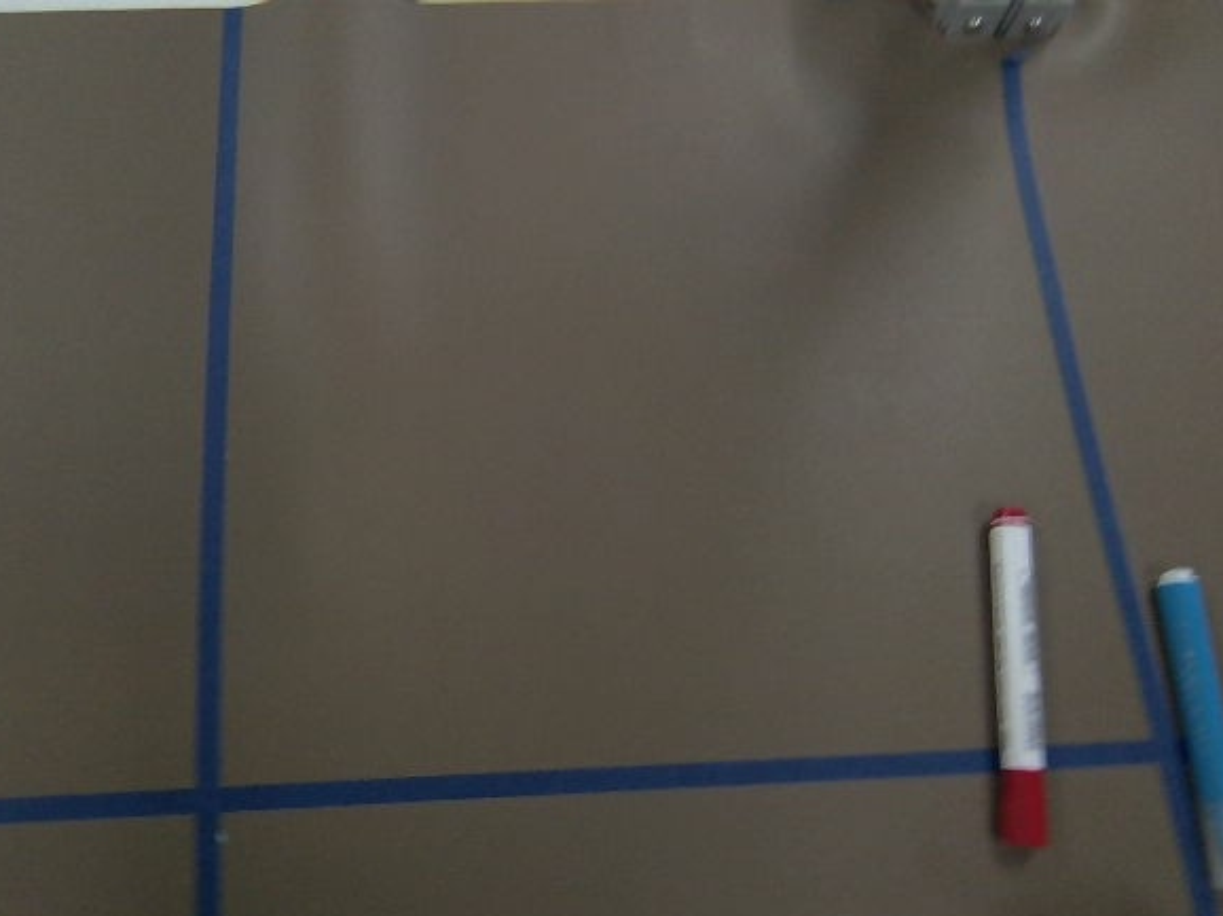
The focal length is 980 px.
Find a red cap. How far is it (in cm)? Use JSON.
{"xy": [1023, 804], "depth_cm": 40.4}
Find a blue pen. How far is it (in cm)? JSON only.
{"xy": [1181, 608], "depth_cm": 43.1}
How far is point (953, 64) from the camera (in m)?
0.519
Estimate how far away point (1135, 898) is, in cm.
40.0
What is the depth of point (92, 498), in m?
0.440
